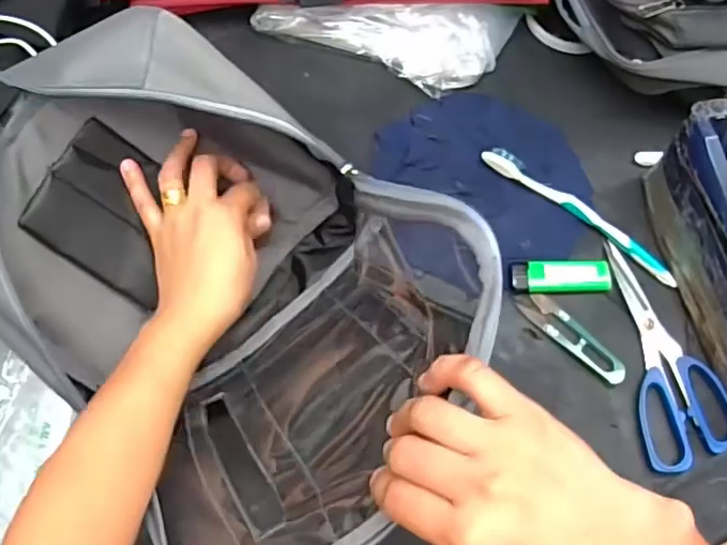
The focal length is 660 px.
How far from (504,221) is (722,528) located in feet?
0.948

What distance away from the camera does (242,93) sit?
0.392 meters

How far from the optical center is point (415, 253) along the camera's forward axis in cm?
32.6

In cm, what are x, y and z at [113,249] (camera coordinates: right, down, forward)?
(-17.3, -2.0, 43.8)

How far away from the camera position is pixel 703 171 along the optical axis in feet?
1.392

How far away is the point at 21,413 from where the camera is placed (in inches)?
18.41

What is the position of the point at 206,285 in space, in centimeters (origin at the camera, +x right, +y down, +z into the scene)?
(-10.0, 0.7, 41.3)

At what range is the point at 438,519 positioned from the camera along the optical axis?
0.799 feet

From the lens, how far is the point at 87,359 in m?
0.421

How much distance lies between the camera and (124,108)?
17.38 inches

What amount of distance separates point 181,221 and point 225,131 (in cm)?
8.4

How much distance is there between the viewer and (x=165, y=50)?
0.378m

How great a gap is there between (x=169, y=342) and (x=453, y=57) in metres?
0.353

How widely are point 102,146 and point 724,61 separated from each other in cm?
48.5

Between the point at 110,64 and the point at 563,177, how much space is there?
351 millimetres

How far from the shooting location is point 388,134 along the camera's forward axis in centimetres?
54.6

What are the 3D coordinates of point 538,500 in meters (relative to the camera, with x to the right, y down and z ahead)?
(0.069, 0.083, 0.236)
